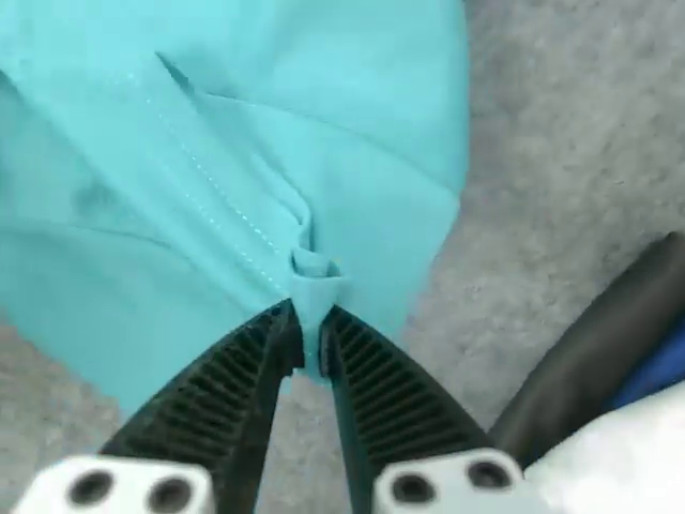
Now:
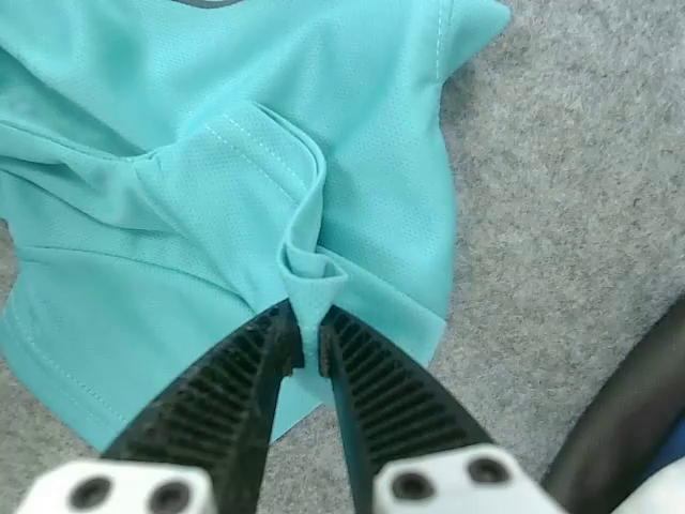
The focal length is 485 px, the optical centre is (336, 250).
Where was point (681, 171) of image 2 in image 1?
[661, 113]
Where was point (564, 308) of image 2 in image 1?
[524, 259]
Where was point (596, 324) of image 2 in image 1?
[559, 273]
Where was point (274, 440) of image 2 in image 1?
hidden
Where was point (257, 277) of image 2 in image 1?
[205, 244]
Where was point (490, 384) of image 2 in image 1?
[449, 330]
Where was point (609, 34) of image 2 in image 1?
out of view
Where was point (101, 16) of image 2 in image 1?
out of view
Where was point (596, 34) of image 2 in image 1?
out of view
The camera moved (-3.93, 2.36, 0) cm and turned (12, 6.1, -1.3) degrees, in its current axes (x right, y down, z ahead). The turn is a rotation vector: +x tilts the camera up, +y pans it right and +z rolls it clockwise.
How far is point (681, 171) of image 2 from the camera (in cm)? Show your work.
Match in image 1: (661, 113)
Lens distortion: small
With the camera's turn undone = (661, 113) rotated by (-12, -6.1, 1.3) degrees = (583, 229)
Disparity in x = 583 - 681 = -98 px
Pixels from centre = 583 - 336 = 247 px
Depth = (focal length * move right - pixels from centre * move ahead) / disparity = (485 * (-3.93) - 247 * 0) / (-98) = (-1906.05 - 0) / (-98) = -1906.05 / (-98) = 19.4 cm
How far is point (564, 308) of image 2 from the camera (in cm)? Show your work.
Match in image 1: (524, 259)
Lens distortion: small
With the camera's turn undone = (524, 259) rotated by (-12, -6.1, 1.3) degrees = (469, 364)
Disparity in x = 469 - 564 = -95 px
Pixels from centre = 469 - 336 = 133 px
Depth = (focal length * move right - pixels from centre * move ahead) / disparity = (485 * (-3.93) - 133 * 0) / (-95) = (-1906.05 - 0) / (-95) = -1906.05 / (-95) = 20.1 cm
